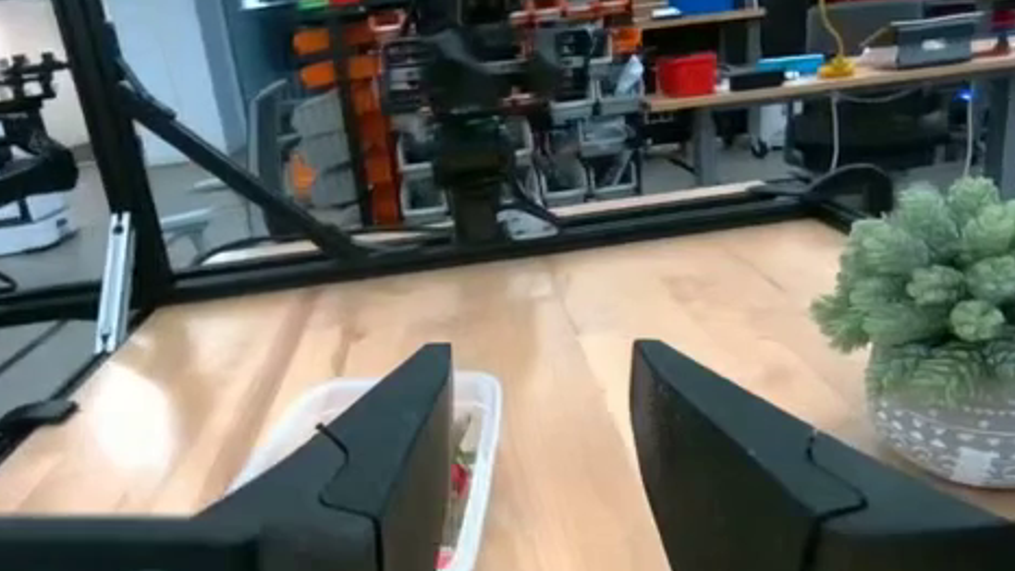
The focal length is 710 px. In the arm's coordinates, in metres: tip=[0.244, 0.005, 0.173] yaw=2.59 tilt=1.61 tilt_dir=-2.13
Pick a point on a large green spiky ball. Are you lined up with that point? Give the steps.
Large green spiky ball: pixel (998, 293)
Spot straight below the gripper: below the picture
Gap right in the picture ≈ 0.205 m
Gap up in the picture ≈ 0.178 m
Picture right, in the arm's axes = (cos(yaw), sin(yaw)) = (cos(2.59), sin(2.59)) = (-0.852, 0.524)
Picture up, in the arm's axes = (-sin(yaw), cos(yaw)) = (-0.524, -0.852)
Move = gap right × picture right + gap up × picture up = 0.205 × (-0.852, 0.524) + 0.178 × (-0.524, -0.852) = (-0.268, -0.044) m
Goal = tip + move = (0.244, 0.005) + (-0.268, -0.044) = (-0.024, -0.039) m
Distance to move = √((-0.268)² + (-0.044)²) = 0.272 m
Lined up (within 0.02 m)? 0.272 ≥ 0.02, so no
